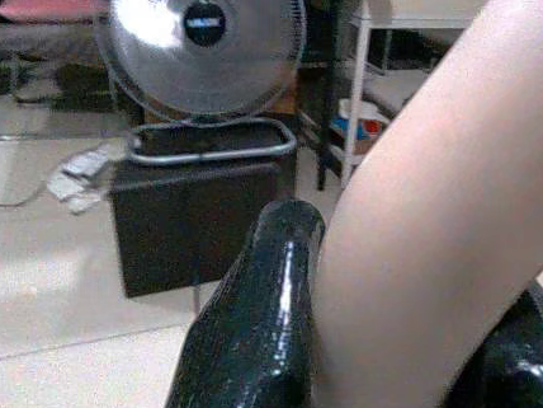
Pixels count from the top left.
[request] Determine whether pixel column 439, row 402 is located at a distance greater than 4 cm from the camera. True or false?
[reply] True
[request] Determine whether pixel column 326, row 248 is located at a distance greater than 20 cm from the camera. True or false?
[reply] False
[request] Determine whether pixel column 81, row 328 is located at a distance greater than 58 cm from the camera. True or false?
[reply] True
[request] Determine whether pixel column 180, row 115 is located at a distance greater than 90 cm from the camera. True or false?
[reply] True
